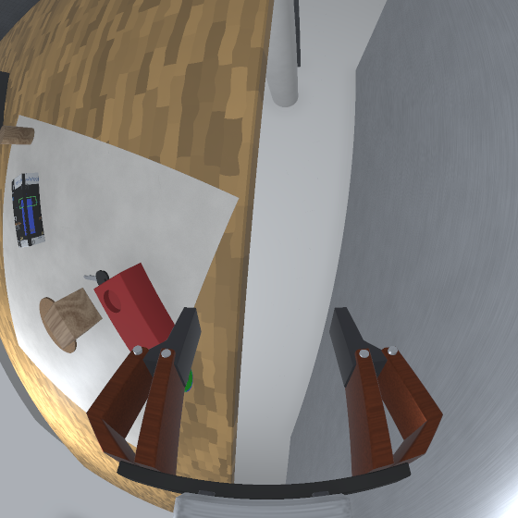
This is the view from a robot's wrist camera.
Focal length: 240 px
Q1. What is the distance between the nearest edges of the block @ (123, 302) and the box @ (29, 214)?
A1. 14.4 cm.

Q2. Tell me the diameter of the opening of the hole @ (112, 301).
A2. 2.3 cm.

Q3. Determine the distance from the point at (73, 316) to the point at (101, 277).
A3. 5.9 cm.

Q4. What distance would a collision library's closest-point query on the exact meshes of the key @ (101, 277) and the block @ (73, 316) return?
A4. 1.7 cm.

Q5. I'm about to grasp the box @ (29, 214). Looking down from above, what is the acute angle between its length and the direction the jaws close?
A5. 87°.

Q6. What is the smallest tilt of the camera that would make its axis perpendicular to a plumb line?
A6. 72°.

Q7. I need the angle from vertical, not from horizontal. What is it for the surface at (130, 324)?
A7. 90°.

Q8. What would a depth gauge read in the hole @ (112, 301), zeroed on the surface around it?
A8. 0.7 cm.

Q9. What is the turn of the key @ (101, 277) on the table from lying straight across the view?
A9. 1°.

